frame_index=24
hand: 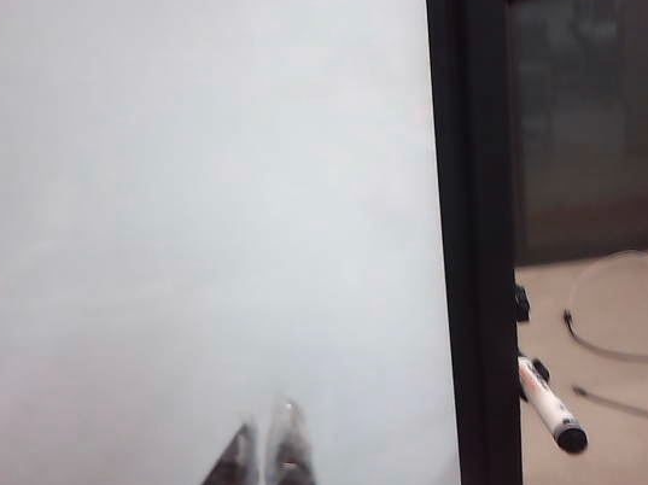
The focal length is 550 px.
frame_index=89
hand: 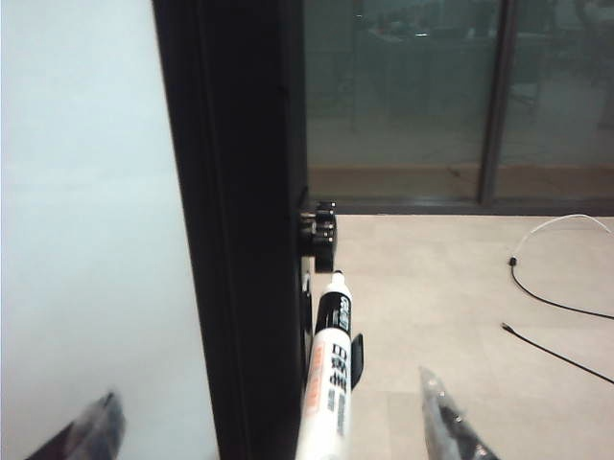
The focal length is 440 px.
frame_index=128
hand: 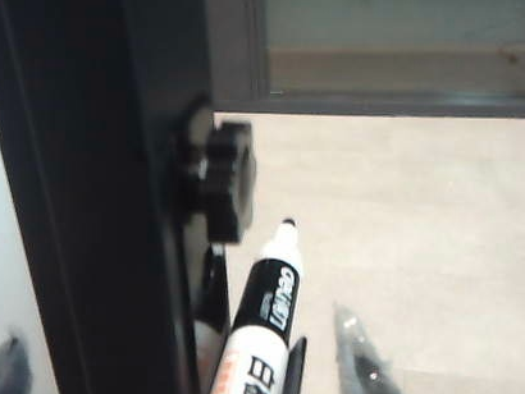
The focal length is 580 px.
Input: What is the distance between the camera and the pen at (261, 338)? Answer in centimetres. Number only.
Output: 13.8
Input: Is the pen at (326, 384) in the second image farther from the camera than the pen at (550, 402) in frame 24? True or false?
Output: False
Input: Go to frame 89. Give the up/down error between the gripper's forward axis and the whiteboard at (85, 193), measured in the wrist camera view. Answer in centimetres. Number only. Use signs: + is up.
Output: 1.8
